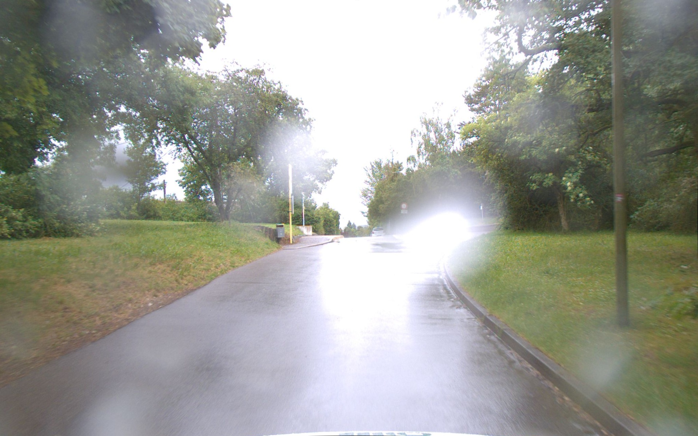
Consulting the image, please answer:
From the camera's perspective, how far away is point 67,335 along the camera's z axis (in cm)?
685

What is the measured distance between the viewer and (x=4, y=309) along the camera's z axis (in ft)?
22.7

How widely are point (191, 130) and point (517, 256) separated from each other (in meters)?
13.7

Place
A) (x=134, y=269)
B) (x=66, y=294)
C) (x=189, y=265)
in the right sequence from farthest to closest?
(x=189, y=265) > (x=134, y=269) > (x=66, y=294)

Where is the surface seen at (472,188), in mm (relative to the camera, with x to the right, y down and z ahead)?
(10033, -2107, 50007)

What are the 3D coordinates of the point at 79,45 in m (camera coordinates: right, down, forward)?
(-4.26, -2.48, 9.06)

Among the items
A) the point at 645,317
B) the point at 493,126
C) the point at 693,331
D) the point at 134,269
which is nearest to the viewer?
the point at 693,331

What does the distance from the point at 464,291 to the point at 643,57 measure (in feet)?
17.6

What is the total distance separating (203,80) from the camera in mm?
23947

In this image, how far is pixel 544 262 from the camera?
12198 millimetres

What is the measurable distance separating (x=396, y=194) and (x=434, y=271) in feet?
142

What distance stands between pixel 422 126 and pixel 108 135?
35.5 m

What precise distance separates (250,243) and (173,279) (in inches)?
336

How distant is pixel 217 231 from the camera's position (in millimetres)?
20480

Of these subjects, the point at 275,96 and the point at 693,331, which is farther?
the point at 275,96

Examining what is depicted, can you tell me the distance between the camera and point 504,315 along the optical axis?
7.79 metres

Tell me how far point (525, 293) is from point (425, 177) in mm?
48623

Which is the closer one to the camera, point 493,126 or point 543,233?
point 543,233

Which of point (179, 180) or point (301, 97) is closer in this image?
point (301, 97)

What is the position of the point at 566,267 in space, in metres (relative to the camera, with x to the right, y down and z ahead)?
(3.99, 0.96, 11.09)

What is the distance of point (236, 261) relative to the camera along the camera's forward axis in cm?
1551

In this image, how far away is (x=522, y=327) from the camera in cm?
704

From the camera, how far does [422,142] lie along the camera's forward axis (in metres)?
54.4
